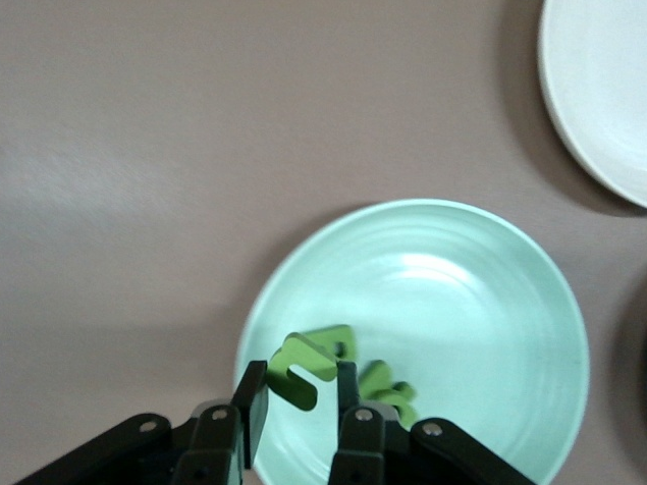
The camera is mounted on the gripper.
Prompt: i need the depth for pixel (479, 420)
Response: 0.244 meters.

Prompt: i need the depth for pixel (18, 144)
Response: 0.215 meters.

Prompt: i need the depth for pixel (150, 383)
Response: 0.226 meters.

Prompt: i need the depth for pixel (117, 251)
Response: 0.222 meters.

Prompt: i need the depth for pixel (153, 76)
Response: 0.222 meters.

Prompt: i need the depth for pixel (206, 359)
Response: 0.230 meters.

